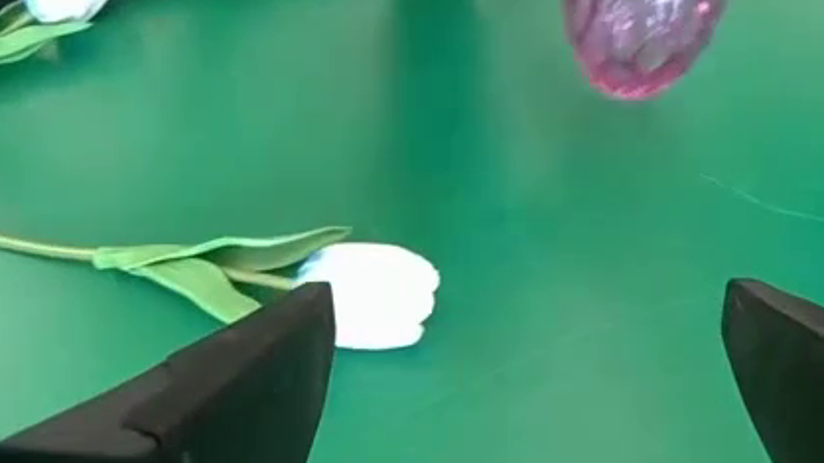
- Which way, right or left, must a person slide the white flower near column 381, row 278 in this image to put it in line with the gripper?
- Right
- would the gripper's fingertips end up beyond the white flower after going 20 cm forward? Reply YES or NO.
- YES
